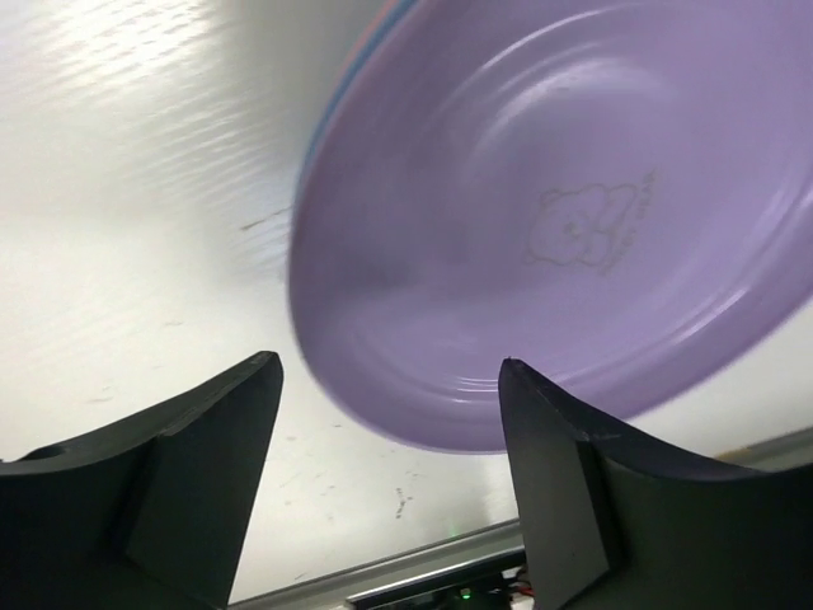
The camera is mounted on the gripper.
- Relative to the hand, does the lilac plate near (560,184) fall on the left or right?
- Right.
- Determine the axial distance between the fingertips and the lilac plate.
- Around 2.1 inches.
